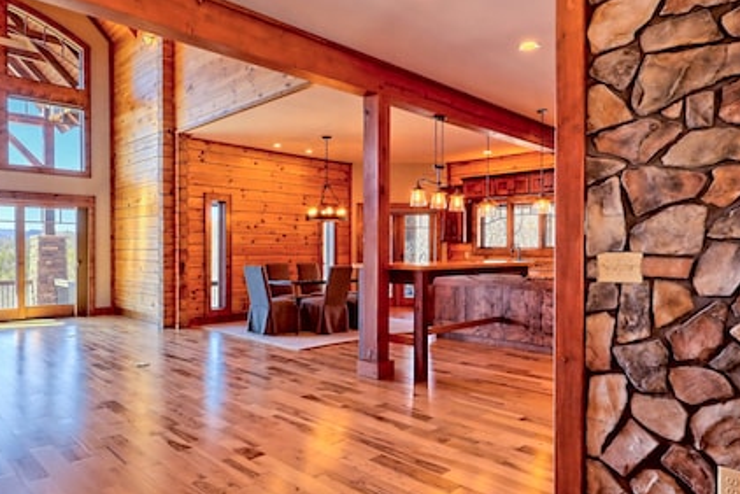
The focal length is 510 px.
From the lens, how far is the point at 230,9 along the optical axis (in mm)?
3643

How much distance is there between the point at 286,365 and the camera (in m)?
5.13

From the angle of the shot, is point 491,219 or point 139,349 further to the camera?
point 491,219

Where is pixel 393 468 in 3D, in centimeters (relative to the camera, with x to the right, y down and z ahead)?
(12, 118, 271)

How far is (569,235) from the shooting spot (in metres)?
2.27

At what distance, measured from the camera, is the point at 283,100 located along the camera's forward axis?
19.8ft

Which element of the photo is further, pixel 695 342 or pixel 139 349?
pixel 139 349

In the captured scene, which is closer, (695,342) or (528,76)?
(695,342)

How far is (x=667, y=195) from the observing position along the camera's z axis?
80.7 inches

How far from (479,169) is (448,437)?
7770 mm

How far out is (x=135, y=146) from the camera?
8530mm

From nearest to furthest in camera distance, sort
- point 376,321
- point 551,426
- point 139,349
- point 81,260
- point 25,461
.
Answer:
point 25,461 → point 551,426 → point 376,321 → point 139,349 → point 81,260

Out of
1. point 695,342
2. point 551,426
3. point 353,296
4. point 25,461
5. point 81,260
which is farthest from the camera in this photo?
point 81,260

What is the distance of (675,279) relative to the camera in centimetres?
202

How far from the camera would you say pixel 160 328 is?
7.53 m

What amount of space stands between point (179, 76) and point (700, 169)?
24.5ft

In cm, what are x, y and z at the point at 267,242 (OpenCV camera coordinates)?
(-190, -8, 932)

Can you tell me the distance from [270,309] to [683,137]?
576 cm

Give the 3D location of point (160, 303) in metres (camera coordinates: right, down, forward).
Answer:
(-3.25, 0.88, 7.72)

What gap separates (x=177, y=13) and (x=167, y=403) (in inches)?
109

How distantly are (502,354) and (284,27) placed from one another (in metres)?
3.94

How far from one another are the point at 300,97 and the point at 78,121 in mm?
5409

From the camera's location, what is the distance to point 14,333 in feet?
22.5
